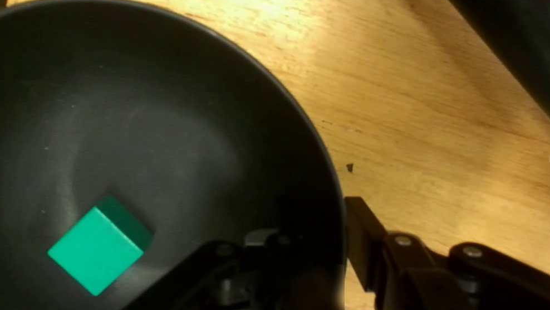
**Question:** In this picture, how far from the camera is the spot at pixel (222, 150)?
A: 39.8 centimetres
B: 18.8 centimetres
**Answer:** B

**Question:** Work out how far the spot at pixel (112, 186) is from the spot at pixel (205, 285).
A: 47.7 centimetres
B: 22.9 centimetres
C: 11.0 centimetres
**Answer:** C

**Question:** Find the distance between the spot at pixel (246, 115) and the spot at pixel (222, 150). Report lengths in centimetres.
**Answer:** 2.8 centimetres

**Question:** Please report the distance between the lens and the spot at pixel (49, 250).
A: 29.4 centimetres
B: 17.3 centimetres
C: 50.0 centimetres
**Answer:** B

**Question:** What's the camera's distance to the spot at pixel (205, 285)?
A: 5.0 centimetres
B: 10.3 centimetres
C: 2.4 centimetres
**Answer:** B

**Question:** Give me the depth of the spot at pixel (103, 309).
A: 36.3 centimetres
B: 19.0 centimetres
**Answer:** B

